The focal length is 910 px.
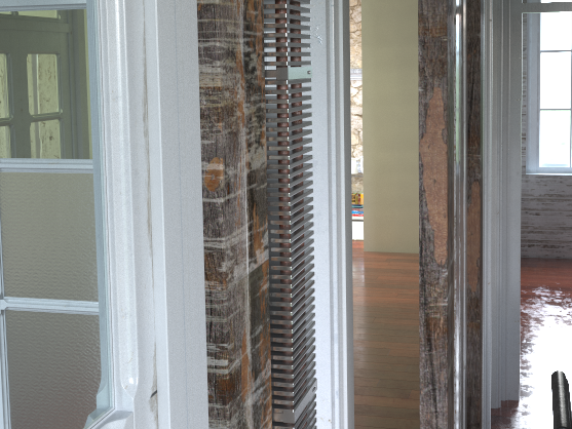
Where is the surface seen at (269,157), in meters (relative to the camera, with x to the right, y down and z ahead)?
(-0.02, -0.06, 1.03)

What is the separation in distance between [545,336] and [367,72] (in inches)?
139

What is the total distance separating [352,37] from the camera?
1082 centimetres

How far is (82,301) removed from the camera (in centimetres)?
70

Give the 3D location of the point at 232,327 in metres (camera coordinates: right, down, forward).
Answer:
(-0.05, 0.11, 0.92)

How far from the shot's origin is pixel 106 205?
73 centimetres

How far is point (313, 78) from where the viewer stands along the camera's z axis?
2.45 meters

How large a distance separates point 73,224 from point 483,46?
3002 millimetres

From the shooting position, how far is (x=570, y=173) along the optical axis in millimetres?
8533

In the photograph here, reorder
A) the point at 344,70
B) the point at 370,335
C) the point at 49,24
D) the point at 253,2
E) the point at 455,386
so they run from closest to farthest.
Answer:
the point at 49,24 → the point at 253,2 → the point at 344,70 → the point at 455,386 → the point at 370,335

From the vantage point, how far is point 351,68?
35.7 ft

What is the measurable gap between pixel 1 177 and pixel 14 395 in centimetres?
15

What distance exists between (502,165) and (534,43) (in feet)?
13.0

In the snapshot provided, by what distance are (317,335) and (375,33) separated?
6.54m

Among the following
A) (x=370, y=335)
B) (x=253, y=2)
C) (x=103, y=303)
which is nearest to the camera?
(x=103, y=303)

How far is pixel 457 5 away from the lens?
9.27ft

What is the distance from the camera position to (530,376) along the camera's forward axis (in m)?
5.50

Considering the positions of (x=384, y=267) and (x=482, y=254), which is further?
(x=384, y=267)

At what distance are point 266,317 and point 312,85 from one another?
149cm

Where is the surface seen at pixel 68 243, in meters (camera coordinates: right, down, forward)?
(-0.16, 0.02, 0.67)

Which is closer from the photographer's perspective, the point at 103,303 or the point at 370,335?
the point at 103,303

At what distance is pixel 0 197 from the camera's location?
0.59 metres

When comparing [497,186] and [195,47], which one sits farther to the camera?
[497,186]
